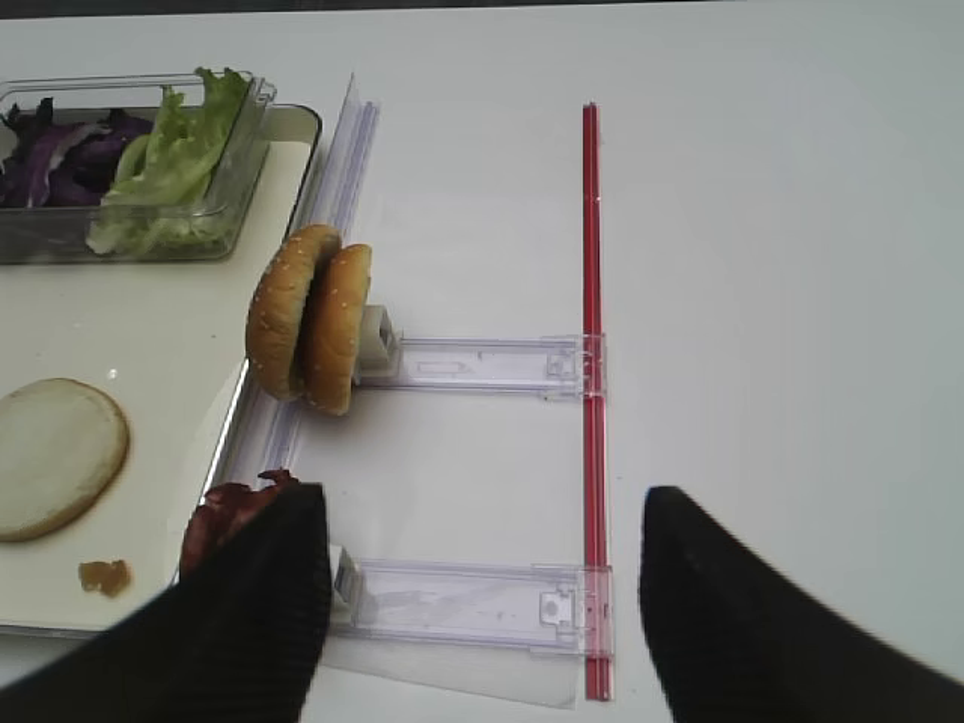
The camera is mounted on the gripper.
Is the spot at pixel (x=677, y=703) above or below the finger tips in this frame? below
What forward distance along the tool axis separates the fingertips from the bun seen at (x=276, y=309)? 0.212 m
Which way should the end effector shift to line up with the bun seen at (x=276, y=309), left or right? left
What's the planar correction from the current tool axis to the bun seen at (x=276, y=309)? left by 0.092 m / down by 0.034 m
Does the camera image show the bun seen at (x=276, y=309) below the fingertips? no
